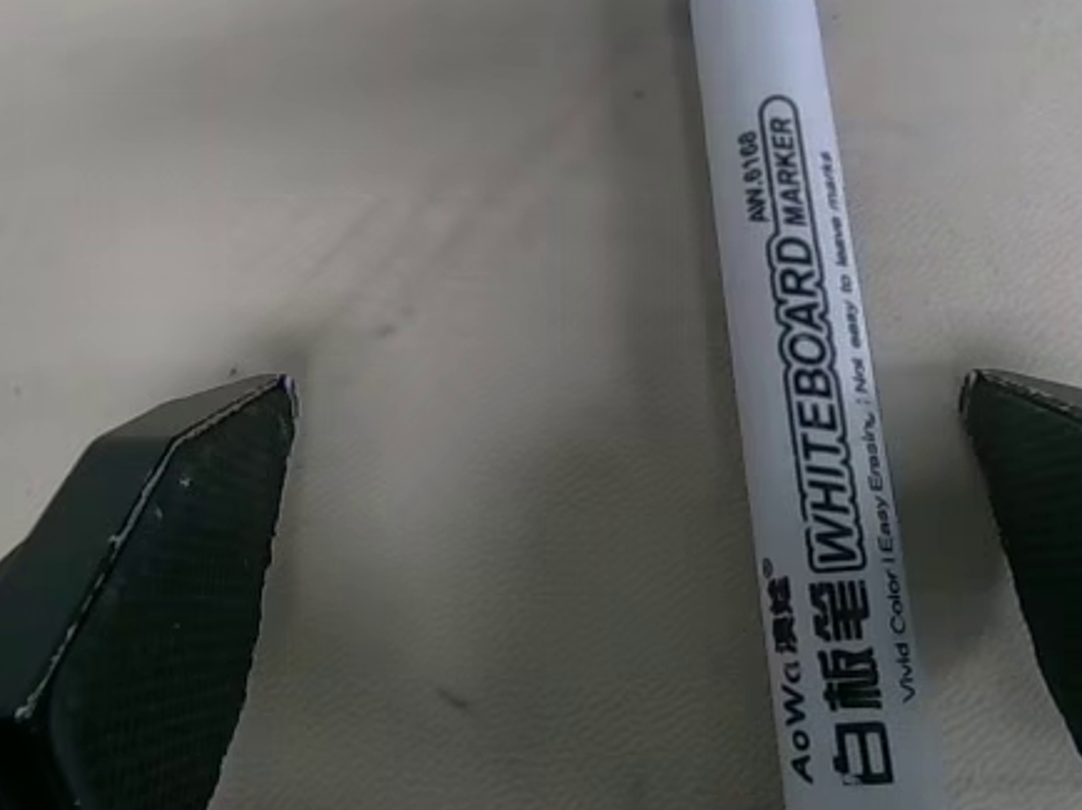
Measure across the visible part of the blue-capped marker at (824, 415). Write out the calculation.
Physical size ≈ 1.4 cm
Edge pixels: (741, 428), (879, 407)
Size in the image = √((879 − 741)² + (428 − 407)²) = 140 px
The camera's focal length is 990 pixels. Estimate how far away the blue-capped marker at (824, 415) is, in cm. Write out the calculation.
Depth = focal length × physical size / size in the image = 990 × 1.4 / 140 = 9.9 cm
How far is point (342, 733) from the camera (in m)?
0.10
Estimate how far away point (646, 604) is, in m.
0.10
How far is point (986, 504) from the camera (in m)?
0.10
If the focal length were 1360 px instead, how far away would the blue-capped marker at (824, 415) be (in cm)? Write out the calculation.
Depth = focal length × physical size / size in the image = 1360 × 1.4 / 140 = 13.6 cm
